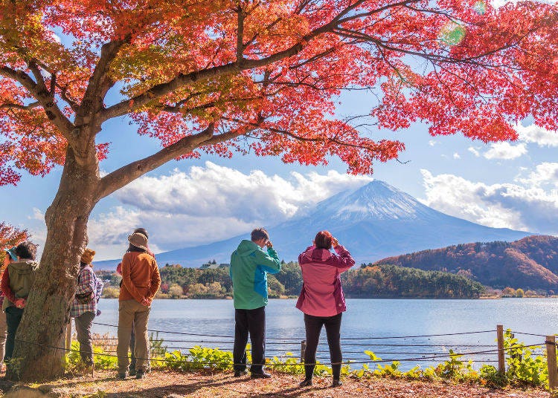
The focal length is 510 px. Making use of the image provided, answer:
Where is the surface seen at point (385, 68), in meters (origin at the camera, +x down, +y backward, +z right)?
(-2.40, -9.38, 1.95)

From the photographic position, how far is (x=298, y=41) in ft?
23.8

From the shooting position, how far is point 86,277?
25.9 ft

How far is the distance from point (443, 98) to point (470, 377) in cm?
458

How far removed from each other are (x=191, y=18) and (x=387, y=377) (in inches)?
232

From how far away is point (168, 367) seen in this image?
8.16 m

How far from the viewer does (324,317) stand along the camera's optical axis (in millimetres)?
6484

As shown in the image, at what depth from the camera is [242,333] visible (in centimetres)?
696

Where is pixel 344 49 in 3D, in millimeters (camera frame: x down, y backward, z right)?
(-2735, -9297, 1187)

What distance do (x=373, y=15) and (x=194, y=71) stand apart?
3096 millimetres

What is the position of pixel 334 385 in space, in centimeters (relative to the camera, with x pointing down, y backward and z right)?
(247, -673, 73)

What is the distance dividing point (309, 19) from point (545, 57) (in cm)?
359

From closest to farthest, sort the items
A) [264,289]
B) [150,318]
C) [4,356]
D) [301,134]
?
[264,289] < [4,356] < [301,134] < [150,318]

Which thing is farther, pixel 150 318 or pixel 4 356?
pixel 150 318

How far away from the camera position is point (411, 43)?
784 centimetres

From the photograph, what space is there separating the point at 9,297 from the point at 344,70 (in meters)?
6.88

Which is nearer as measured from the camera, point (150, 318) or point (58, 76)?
point (58, 76)

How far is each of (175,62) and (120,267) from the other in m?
3.09

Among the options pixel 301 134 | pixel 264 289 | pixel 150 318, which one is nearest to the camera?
pixel 264 289

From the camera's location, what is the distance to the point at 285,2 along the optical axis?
24.5 feet

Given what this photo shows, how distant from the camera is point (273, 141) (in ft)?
32.8

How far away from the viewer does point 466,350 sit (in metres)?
26.7

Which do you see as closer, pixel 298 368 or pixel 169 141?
pixel 298 368
